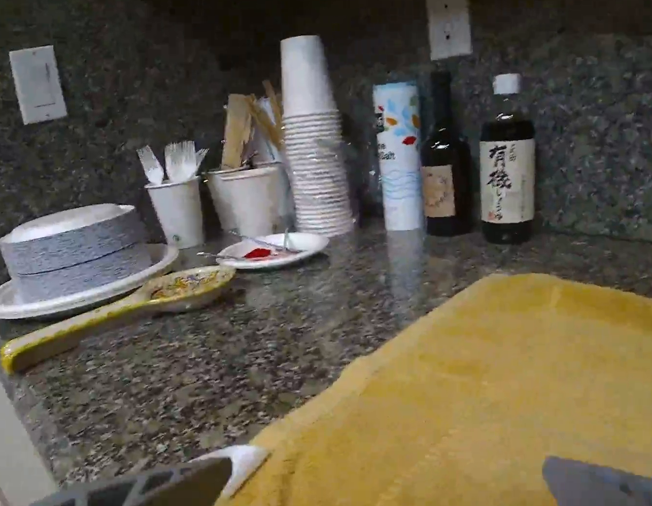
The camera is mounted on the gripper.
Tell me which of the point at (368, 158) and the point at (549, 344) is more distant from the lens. point at (368, 158)
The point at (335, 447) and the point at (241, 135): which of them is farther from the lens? point at (241, 135)
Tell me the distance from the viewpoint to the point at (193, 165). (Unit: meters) 0.840
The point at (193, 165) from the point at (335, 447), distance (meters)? 0.682
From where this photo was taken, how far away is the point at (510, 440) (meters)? 0.232
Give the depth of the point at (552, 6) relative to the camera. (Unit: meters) 0.560
